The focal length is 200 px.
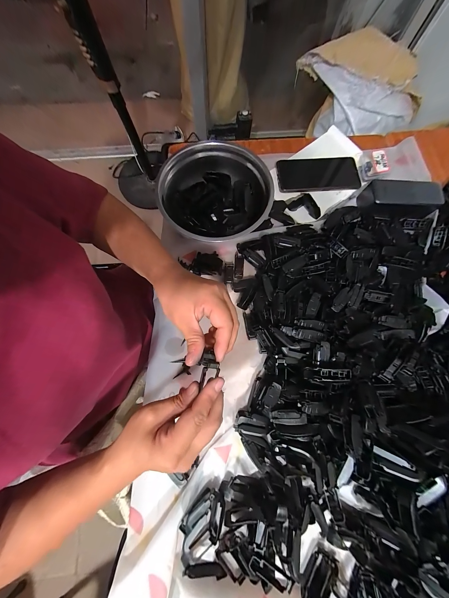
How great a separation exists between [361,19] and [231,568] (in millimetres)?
1633

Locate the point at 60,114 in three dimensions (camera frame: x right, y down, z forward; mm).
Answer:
(-1096, -1237, 1366)

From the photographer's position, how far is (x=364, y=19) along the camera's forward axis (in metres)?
0.791

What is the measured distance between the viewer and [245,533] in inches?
11.24

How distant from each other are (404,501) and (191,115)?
5.436ft

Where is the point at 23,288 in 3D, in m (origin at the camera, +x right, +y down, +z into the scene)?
(-0.170, -0.009, 0.172)

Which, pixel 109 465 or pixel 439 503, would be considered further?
pixel 439 503

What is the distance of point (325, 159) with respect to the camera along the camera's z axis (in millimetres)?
431

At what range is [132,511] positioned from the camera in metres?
0.293

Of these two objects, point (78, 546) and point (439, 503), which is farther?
point (78, 546)

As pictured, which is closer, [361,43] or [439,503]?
[439,503]

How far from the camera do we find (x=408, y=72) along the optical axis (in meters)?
0.669

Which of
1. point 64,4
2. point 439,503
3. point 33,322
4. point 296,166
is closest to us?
point 33,322

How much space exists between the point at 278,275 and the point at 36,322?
0.314 metres

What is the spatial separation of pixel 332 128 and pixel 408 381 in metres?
0.513

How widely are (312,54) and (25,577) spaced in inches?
82.05

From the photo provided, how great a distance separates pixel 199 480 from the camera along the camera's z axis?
293 mm

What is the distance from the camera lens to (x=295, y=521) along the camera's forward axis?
10.83 inches

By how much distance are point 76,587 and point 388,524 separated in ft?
3.528

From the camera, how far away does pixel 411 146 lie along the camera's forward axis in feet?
1.381

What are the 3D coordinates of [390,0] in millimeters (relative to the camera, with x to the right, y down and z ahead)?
(590, -1062, 726)

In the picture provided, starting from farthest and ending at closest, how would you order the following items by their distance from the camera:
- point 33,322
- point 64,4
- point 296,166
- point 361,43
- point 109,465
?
point 361,43 > point 64,4 > point 296,166 > point 109,465 > point 33,322

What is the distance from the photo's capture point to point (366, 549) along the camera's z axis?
10.65 inches
